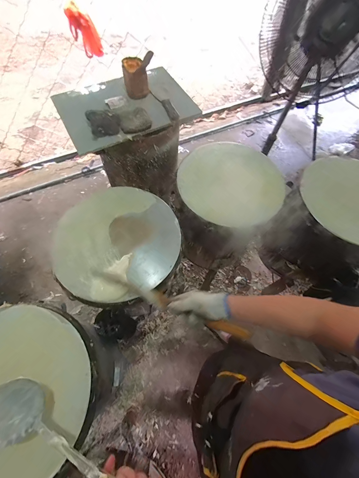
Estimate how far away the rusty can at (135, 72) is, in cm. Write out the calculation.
Edges: (136, 56), (136, 100)
Actual size ~ 16.2 cm
Size in pixels = 100 - 56 = 44 px
Focal length ~ 220 px
Depth = focal length * actual size / size in pixels = 220 * 16.2 / 44 = 81.0 cm
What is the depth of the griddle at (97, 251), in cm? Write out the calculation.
Edges: (50, 247), (181, 247)
Actual size ~ 40.0 cm
Size in pixels = 181 - 50 = 131 px
Depth = focal length * actual size / size in pixels = 220 * 40.0 / 131 = 67.2 cm
